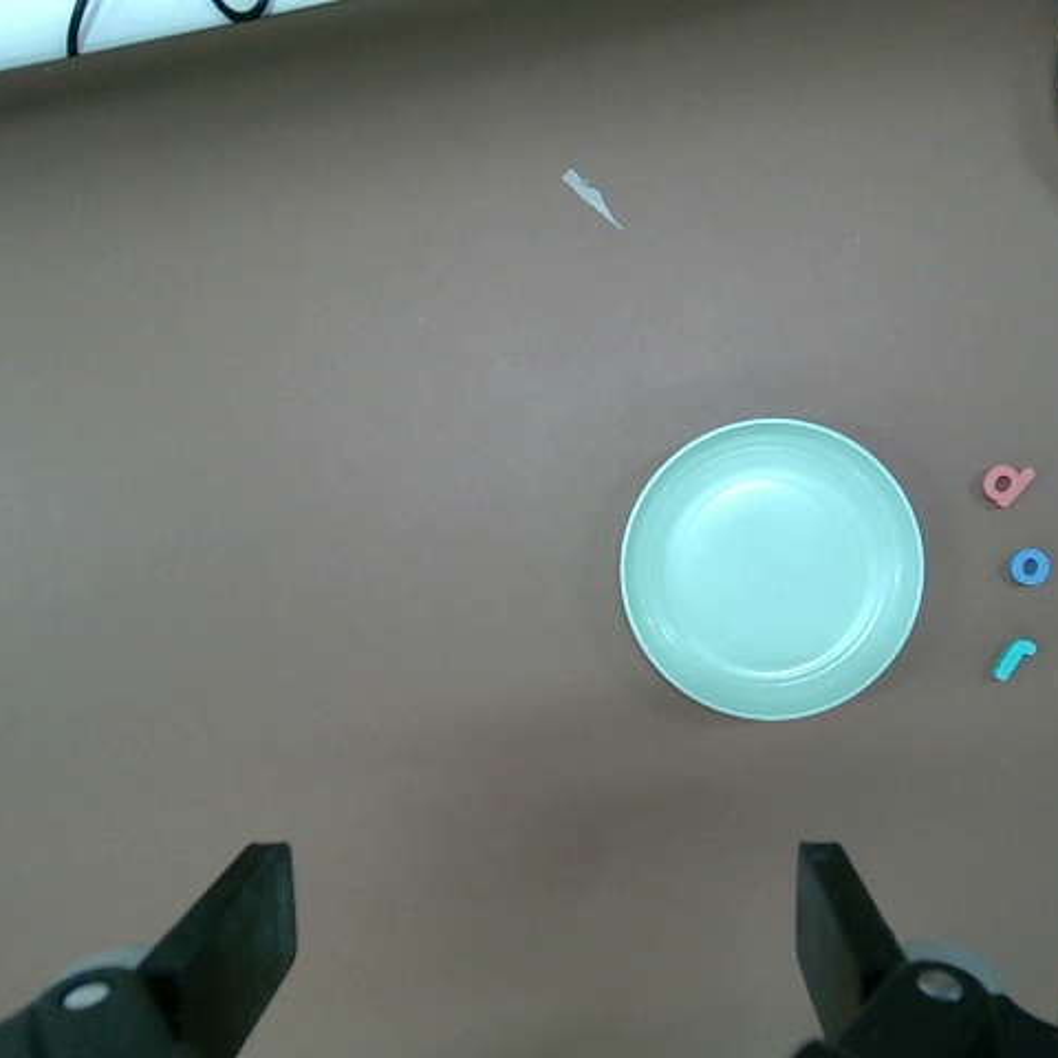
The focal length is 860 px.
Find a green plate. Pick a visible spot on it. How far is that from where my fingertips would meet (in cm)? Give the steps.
Where the fingertips would meet: pixel (548, 861), depth ≈ 16.4 cm
Green plate: pixel (774, 545), depth ≈ 57.5 cm
Forward = object depth − fingertip depth = 57.5 − 16.4 = 41.1 cm
Right of the fingertips ≈ 12.6 cm
Down from the fingertips ≈ -5.8 cm
Total distance = √(forward² + right² + down²) = √(41.1² + 12.6² + (-5.8)²) = 43.4 cm
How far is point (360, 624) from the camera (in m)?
0.59
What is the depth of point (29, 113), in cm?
58.6
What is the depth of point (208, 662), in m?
0.60
